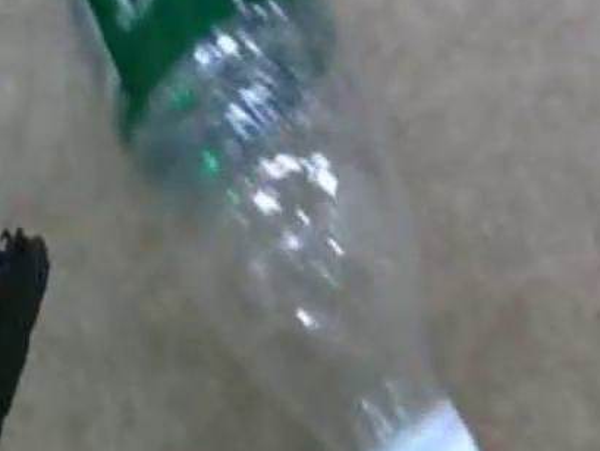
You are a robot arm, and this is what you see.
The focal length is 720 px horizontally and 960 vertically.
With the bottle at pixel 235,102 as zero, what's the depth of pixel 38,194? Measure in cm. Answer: ~3.7 cm
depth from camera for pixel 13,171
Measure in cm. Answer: ~18.8 cm
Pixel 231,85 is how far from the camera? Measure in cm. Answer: ~15.0 cm
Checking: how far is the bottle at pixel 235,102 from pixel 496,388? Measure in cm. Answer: ~8.8 cm
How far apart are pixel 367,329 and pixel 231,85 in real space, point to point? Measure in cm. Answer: ~4.8 cm
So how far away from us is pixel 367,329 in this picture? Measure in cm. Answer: ~14.9 cm
